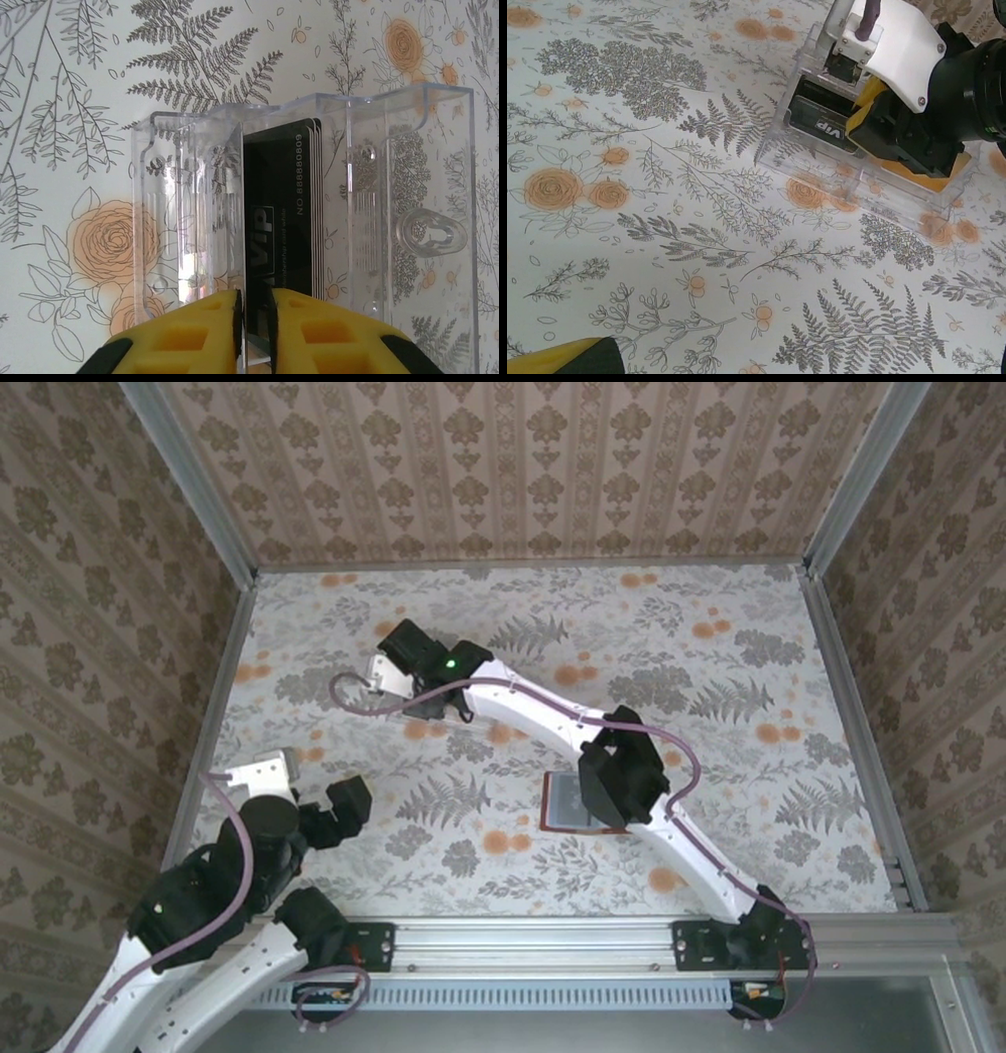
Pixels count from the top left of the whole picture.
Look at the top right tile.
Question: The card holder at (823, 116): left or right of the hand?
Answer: From the hand's current position, the card holder at (823, 116) is to the right.

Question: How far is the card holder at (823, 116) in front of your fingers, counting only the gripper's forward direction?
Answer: In the gripper's forward direction, the gap from the tips to the card holder at (823, 116) measures 308 millimeters.

